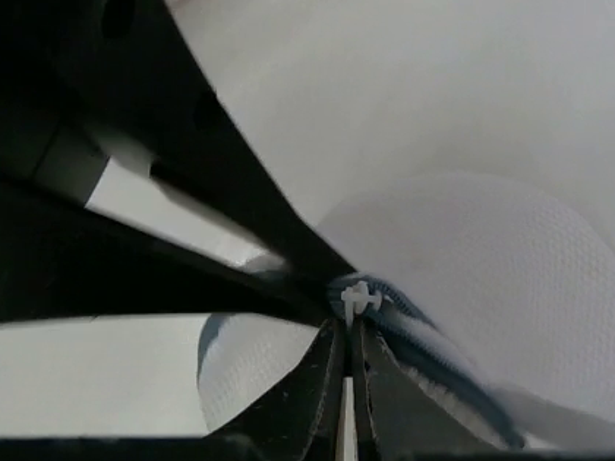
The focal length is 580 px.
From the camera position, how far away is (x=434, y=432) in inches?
3.01

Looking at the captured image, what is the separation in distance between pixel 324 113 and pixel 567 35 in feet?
0.49

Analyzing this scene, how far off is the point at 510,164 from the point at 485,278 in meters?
0.07

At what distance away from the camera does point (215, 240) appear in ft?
1.21

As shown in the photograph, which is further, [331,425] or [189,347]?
[189,347]

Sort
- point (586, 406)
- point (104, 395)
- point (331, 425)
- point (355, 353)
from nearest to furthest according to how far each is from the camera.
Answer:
point (331, 425) < point (355, 353) < point (586, 406) < point (104, 395)

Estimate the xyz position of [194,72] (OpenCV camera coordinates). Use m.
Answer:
(-0.020, -0.028, 0.103)

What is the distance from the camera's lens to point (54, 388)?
38.4cm

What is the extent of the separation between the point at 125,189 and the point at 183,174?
30.7cm

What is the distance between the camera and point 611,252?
283 millimetres

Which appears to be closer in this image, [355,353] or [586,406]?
[355,353]

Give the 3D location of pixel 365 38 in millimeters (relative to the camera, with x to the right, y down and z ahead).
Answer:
(37, -122, 366)

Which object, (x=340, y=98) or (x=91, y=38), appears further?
(x=340, y=98)

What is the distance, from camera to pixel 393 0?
0.37 meters

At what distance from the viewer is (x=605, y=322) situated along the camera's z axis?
0.888ft

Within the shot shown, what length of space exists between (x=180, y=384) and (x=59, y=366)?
0.09m

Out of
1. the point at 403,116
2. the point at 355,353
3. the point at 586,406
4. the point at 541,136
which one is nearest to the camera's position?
the point at 355,353

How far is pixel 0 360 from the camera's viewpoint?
0.40 meters

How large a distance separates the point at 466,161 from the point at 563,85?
0.227 feet

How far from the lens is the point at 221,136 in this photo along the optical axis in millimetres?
117

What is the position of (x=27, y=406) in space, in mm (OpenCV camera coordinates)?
(-183, 115, 388)

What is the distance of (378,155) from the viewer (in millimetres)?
344

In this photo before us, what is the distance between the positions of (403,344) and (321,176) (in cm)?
21.3
